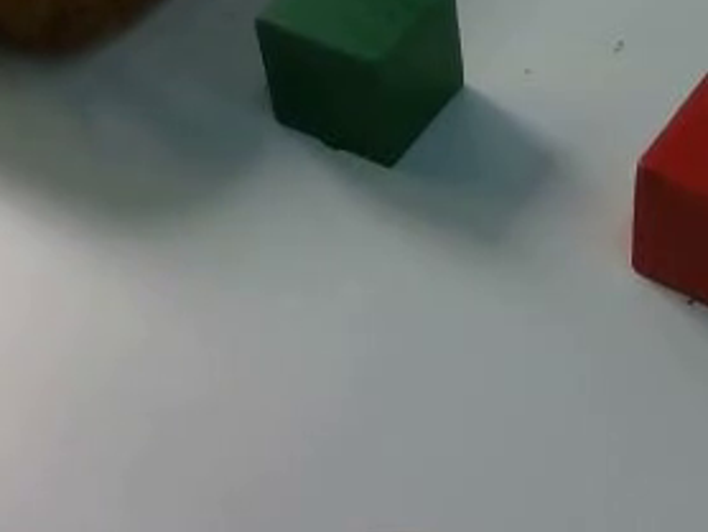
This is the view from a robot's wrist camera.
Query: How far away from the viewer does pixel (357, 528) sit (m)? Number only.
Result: 0.446
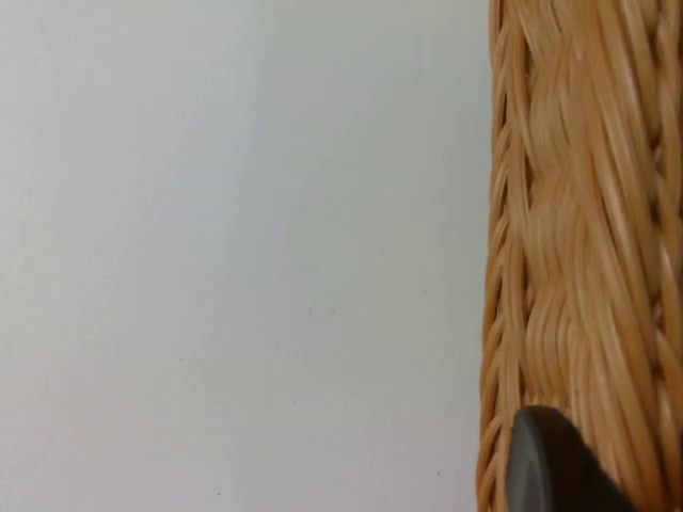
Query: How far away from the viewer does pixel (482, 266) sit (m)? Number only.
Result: 0.212
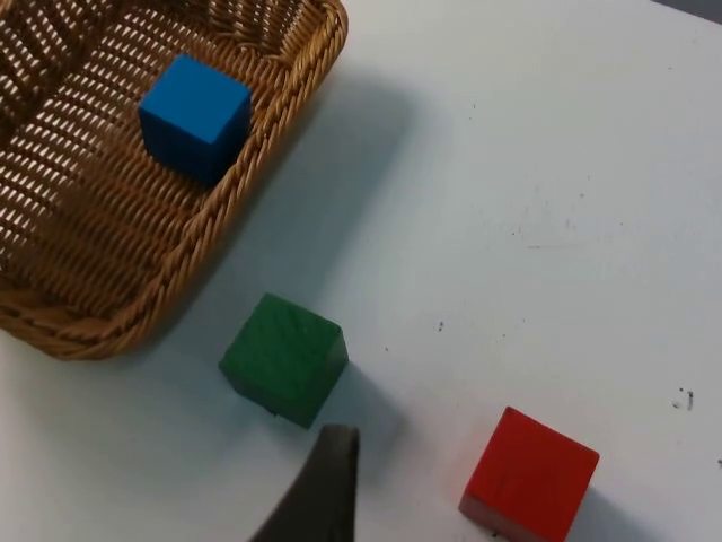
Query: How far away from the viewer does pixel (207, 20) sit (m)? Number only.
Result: 0.522
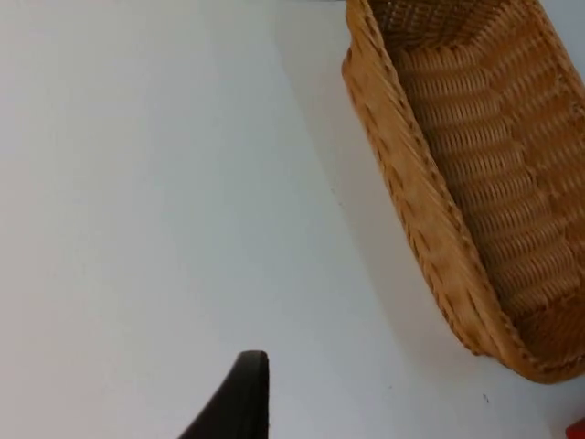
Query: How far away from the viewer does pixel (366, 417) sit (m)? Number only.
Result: 0.347
